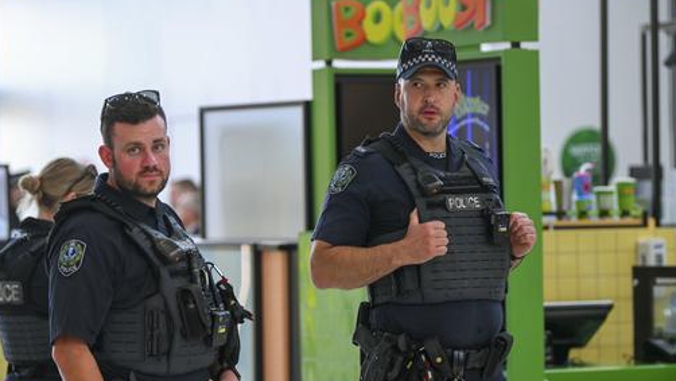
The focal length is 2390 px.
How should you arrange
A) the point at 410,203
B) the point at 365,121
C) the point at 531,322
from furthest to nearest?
the point at 365,121
the point at 531,322
the point at 410,203

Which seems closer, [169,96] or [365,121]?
[365,121]

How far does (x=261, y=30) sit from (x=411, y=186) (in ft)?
50.0

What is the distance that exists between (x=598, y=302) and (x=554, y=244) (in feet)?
3.46

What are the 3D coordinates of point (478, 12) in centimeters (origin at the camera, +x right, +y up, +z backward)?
(50, 63, -847)

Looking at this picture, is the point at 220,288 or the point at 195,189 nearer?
the point at 220,288

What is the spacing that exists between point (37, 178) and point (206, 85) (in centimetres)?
1488

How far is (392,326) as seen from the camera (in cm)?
588

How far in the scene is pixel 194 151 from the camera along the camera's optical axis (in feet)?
73.6

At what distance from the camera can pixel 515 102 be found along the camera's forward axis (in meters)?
8.35

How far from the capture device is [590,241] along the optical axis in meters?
10.8

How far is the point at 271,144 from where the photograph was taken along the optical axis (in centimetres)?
1159

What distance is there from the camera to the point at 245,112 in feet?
38.7

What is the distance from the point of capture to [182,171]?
73.8 ft

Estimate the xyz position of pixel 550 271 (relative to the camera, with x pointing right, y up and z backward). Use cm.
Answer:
(95, -36, -1066)

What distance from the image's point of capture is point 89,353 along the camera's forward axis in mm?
4951

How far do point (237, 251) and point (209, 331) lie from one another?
576 centimetres

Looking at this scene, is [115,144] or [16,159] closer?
[115,144]

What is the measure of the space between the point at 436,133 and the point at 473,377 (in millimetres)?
611

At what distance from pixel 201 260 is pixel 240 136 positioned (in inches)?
255

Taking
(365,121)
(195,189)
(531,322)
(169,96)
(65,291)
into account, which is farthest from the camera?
(169,96)

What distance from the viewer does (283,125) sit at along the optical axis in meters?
11.4

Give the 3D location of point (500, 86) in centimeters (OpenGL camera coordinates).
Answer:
(58, 37, -845)
